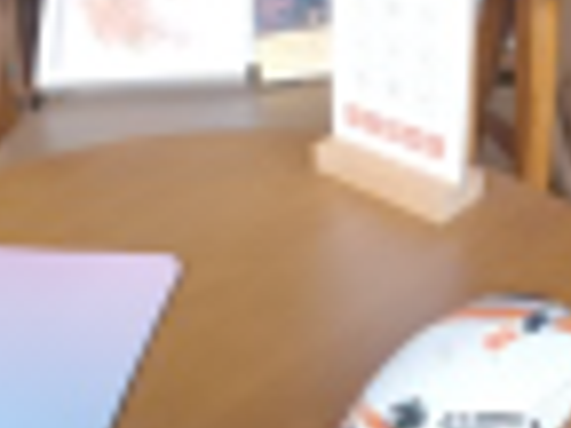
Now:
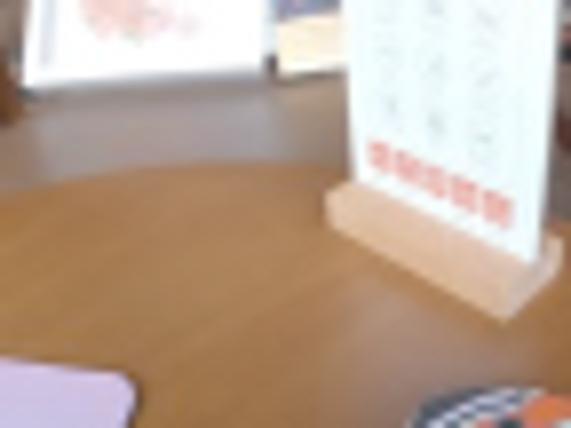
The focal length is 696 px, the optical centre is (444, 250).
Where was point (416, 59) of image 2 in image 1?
[380, 44]
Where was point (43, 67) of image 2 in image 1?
[54, 70]
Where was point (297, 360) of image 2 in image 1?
[294, 246]
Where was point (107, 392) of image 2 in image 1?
[156, 266]
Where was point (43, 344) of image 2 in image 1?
[102, 242]
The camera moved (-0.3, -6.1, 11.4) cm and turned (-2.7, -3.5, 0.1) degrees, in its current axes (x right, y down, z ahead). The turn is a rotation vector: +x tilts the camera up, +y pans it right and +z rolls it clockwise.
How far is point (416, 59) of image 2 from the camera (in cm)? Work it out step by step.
Same point in image 1: (380, 44)
Lens distortion: too large to triangulate
Depth by eye ≈ 26.0 cm
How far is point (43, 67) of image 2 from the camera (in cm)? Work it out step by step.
Same point in image 1: (54, 70)
Lens distortion: too large to triangulate
Depth by eye ≈ 67.0 cm
